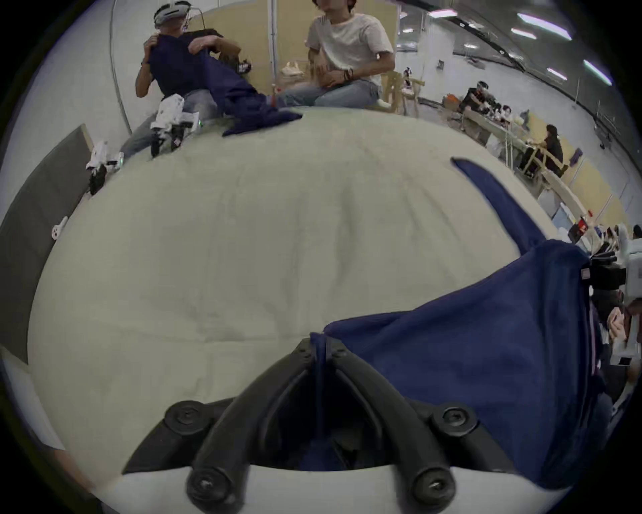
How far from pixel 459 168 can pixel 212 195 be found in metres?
0.513

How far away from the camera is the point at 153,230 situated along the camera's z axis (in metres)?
0.220

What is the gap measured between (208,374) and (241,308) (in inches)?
2.73

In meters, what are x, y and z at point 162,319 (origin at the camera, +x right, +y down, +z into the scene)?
(-0.168, 0.066, 0.149)

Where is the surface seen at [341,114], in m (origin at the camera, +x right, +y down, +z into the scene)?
(0.071, -0.486, 0.525)

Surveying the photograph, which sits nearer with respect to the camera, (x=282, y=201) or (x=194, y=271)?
(x=194, y=271)

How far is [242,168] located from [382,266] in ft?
0.944

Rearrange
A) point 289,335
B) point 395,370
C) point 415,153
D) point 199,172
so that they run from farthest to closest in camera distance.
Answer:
point 415,153
point 199,172
point 289,335
point 395,370

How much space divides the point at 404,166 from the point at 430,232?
17.1 cm

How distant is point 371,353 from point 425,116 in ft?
14.545

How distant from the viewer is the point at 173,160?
0.374 m

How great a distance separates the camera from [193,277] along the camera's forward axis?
17.7cm

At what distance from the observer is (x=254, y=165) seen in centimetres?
30.4

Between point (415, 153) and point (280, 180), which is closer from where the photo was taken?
point (280, 180)

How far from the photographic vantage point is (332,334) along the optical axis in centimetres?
14.1

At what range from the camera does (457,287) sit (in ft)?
0.569

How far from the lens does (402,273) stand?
0.183m

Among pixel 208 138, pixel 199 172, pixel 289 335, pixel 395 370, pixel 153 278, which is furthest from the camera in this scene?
pixel 208 138

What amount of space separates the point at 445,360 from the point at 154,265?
0.337 m

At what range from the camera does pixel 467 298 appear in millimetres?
146

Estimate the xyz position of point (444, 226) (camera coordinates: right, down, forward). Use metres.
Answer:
(0.171, -0.043, 0.224)

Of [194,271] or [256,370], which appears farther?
[194,271]

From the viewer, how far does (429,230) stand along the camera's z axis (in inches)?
8.61
